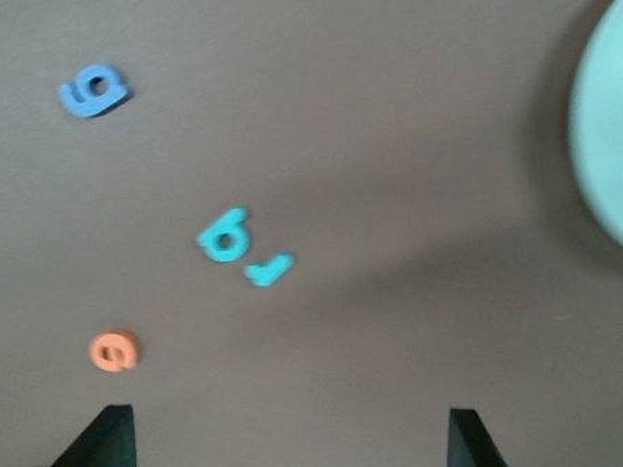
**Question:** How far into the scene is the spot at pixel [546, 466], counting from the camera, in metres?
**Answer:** 0.375 metres

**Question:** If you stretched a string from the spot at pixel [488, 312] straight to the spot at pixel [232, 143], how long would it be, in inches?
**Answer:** 7.7 inches

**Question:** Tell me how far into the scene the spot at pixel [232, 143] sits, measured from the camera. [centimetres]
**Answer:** 31.7 centimetres

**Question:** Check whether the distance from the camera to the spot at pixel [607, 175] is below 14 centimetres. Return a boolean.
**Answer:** False

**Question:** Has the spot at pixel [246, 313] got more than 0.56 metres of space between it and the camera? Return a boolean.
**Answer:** False

